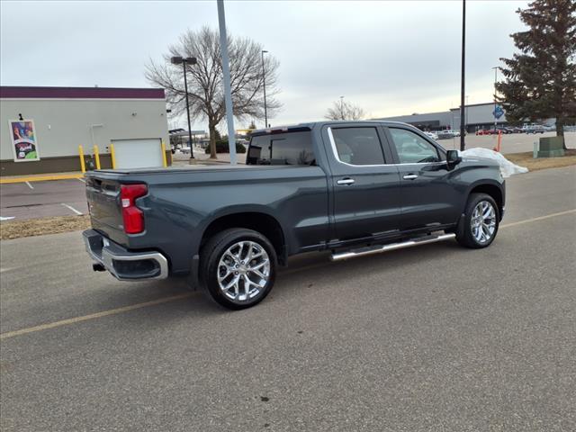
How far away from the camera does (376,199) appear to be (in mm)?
5273

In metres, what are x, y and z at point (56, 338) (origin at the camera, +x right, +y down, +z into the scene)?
(-2.05, 1.09, 4.01)

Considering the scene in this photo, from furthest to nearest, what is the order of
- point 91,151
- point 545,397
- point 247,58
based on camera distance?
point 247,58, point 91,151, point 545,397

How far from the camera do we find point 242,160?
3188cm

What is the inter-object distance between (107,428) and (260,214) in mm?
2435

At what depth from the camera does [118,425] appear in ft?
8.89

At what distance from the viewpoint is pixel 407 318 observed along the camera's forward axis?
4.07 meters

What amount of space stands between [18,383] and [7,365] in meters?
0.37

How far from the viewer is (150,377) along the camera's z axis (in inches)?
128

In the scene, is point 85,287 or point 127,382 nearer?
point 127,382

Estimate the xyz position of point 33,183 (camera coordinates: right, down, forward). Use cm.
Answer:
(-1310, -169, 2336)

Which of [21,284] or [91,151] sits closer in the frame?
[21,284]

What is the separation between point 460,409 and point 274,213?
2.49m

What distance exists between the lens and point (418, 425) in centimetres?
259

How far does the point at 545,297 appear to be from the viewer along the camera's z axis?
14.6 feet

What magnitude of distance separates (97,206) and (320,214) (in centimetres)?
232

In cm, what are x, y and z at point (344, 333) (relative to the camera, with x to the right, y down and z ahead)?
(47, 99, 381)

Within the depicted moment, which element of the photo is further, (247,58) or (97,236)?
(247,58)

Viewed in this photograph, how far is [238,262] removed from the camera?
14.3 ft

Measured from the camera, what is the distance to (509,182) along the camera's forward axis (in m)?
15.2

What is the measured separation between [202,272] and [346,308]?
1409 mm

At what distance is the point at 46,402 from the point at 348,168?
11.6ft

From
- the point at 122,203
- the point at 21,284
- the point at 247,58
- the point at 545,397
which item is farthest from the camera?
the point at 247,58
